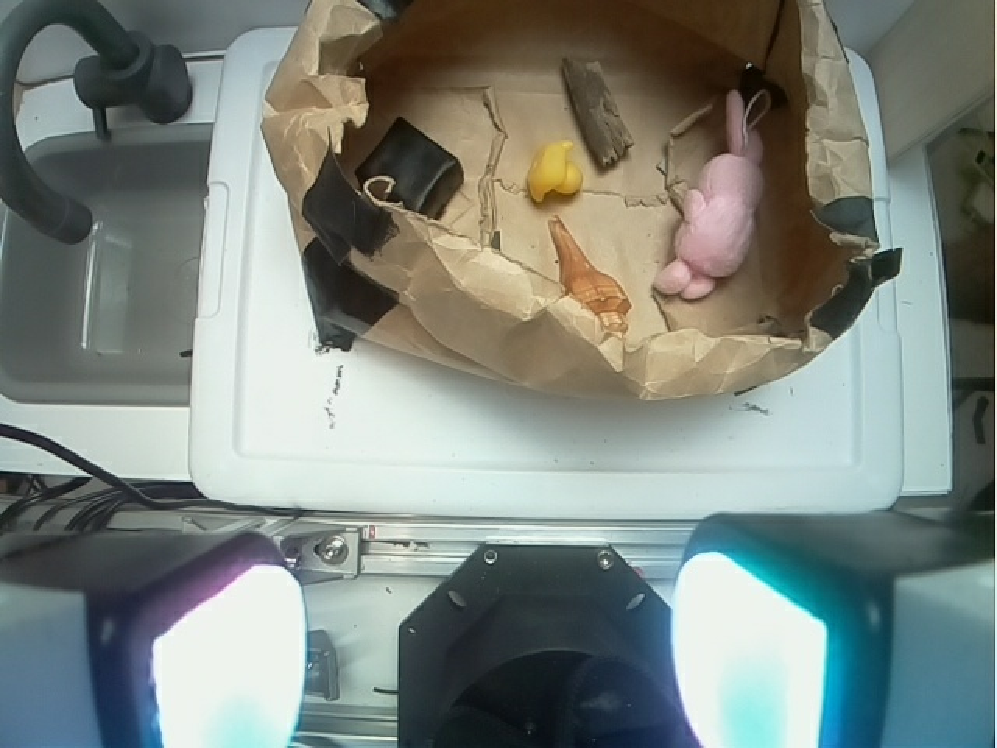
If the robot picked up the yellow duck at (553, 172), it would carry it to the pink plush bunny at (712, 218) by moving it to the right in the frame.
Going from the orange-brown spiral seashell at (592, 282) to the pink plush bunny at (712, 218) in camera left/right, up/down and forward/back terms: 5.8 cm to the right, 3.0 cm up and 1.7 cm back.
